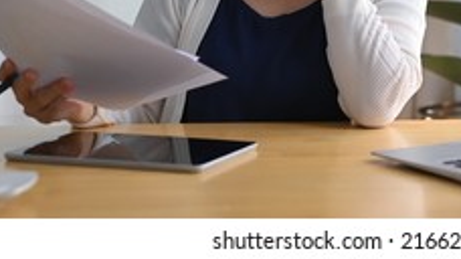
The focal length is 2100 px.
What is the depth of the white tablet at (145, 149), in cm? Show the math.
Opposite edges: (6, 158), (255, 143)
Real size ≈ 23.2 cm
Size in pixels = √((255 - 6)² + (158 - 143)²) = 249 px
Distance from the camera = focal length × real size / size in pixels = 2100 × 23.2 / 249 = 195.7 cm
